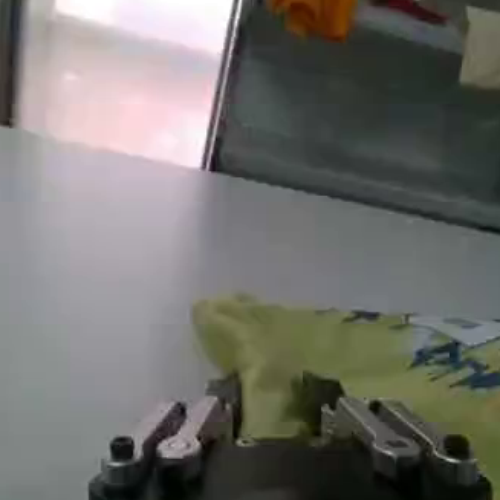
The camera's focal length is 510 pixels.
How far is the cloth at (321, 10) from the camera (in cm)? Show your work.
True size ≈ 17.3 cm
Opposite edges: (271, 10), (353, 10)
Apparent size = 353 - 271 = 82 px
Depth = focal length × true size / apparent size = 510 × 17.3 / 82 = 107.6 cm
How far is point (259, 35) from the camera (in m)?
1.398
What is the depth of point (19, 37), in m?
1.590
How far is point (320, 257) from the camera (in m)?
0.427
